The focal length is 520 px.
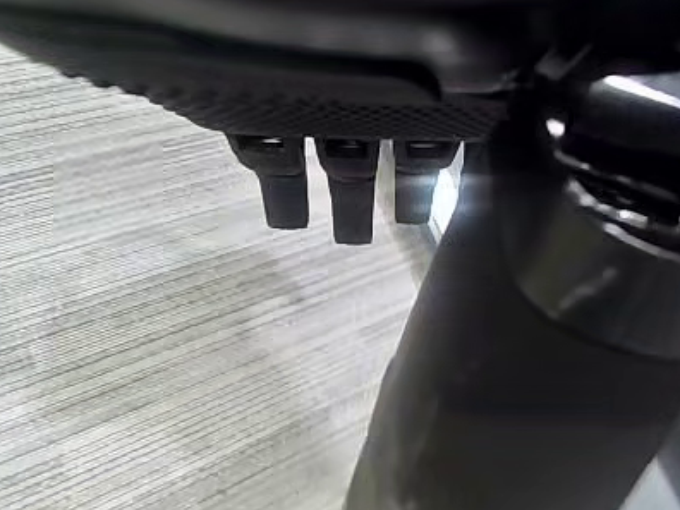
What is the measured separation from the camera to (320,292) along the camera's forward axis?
2.187 feet

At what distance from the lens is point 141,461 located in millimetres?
576

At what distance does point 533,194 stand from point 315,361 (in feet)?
1.95

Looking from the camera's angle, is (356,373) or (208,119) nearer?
(208,119)

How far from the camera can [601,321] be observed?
0.06m

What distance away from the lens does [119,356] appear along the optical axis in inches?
23.71

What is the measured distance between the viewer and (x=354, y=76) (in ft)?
0.21

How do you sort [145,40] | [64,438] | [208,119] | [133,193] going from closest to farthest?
[145,40]
[208,119]
[64,438]
[133,193]

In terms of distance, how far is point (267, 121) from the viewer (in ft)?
0.27

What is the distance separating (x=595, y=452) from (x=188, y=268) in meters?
0.61

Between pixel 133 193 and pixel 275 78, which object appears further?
pixel 133 193

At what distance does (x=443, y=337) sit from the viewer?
0.244 feet

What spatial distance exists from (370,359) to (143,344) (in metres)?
0.26

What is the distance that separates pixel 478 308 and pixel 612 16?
38 mm

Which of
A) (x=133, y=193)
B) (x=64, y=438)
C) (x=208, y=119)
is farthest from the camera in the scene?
(x=133, y=193)

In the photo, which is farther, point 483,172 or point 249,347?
point 249,347

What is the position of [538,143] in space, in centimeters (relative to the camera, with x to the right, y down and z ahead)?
(2.5, -1.4, 6.2)

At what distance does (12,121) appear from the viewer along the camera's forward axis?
660mm

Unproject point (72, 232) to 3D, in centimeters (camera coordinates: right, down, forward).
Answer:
(-29.5, -2.6, 63.3)

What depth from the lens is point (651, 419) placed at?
0.210 feet

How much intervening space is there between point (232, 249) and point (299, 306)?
107 mm

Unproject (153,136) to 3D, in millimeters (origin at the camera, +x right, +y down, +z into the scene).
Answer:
(-229, -149, 686)
